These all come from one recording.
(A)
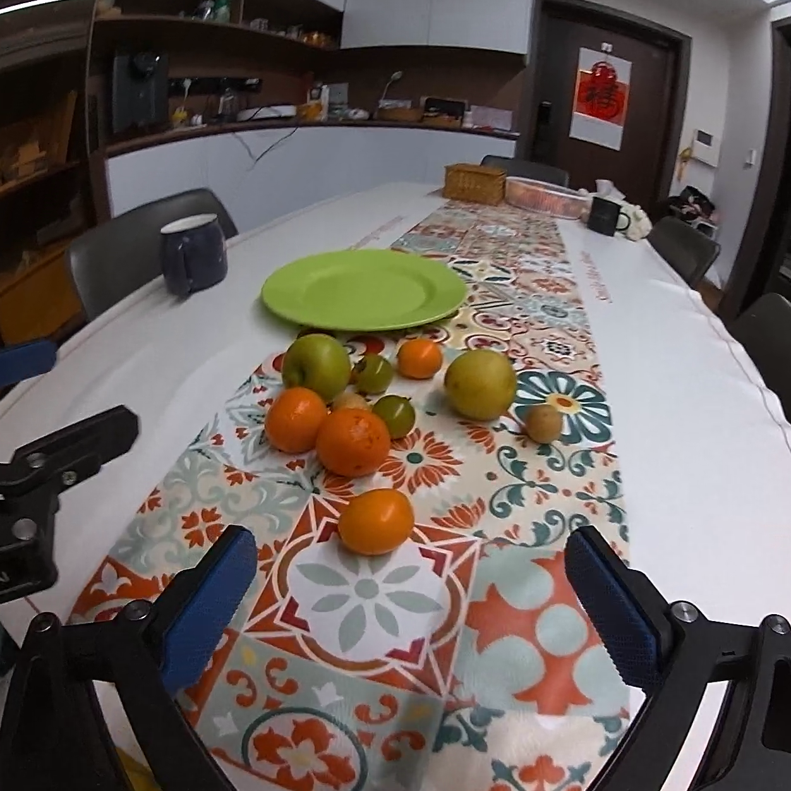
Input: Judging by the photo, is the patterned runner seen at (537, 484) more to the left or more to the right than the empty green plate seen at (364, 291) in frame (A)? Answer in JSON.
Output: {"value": "right"}
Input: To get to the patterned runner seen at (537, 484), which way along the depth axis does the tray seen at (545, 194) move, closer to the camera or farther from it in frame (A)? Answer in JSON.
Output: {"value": "closer"}
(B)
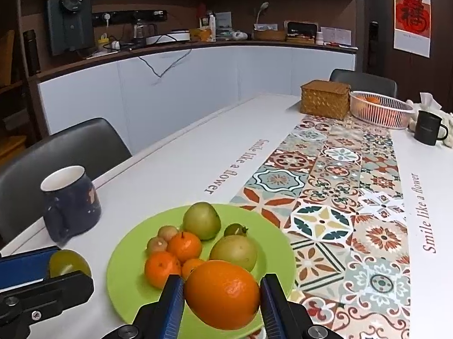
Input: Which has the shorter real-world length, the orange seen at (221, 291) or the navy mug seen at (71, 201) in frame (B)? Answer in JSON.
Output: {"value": "orange"}
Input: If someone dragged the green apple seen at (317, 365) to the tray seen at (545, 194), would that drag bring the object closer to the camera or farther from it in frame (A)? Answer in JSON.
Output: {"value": "farther"}
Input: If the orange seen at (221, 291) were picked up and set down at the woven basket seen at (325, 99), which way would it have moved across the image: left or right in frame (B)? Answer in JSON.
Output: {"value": "right"}
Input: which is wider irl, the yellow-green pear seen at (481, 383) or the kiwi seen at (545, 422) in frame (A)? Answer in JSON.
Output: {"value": "yellow-green pear"}
